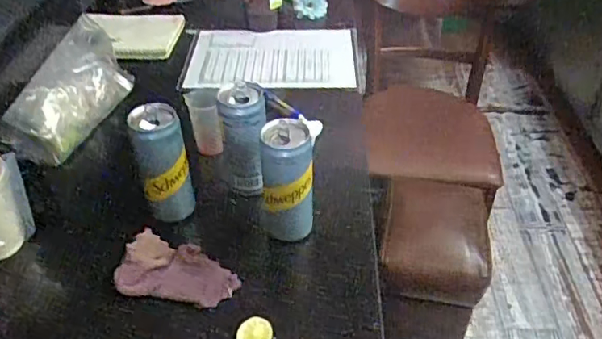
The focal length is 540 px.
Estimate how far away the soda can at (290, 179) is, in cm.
61.2
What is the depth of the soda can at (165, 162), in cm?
64.5
